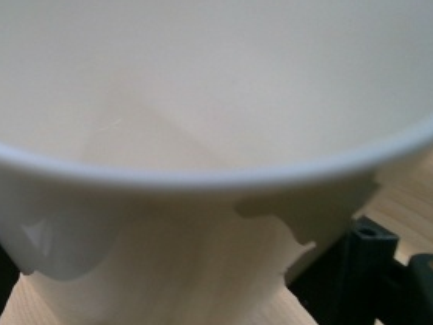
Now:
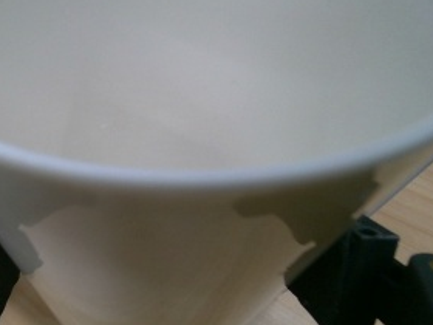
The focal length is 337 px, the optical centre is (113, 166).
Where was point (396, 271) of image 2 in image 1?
on the gripper
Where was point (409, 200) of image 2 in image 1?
out of view
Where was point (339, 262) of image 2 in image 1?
on the gripper
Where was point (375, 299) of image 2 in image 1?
on the gripper
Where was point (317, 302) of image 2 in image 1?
on the gripper
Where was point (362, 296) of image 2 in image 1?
on the gripper
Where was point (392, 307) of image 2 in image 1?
on the gripper
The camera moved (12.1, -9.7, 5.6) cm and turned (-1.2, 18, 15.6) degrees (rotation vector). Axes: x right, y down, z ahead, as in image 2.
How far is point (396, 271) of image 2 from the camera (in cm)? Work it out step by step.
In image 1: it moves with the camera, so can't triangulate
Depth by eye ~ 6.9 cm
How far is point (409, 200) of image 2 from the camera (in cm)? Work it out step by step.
In image 1: out of view, so can't triangulate
Depth by eye ~ 24.7 cm
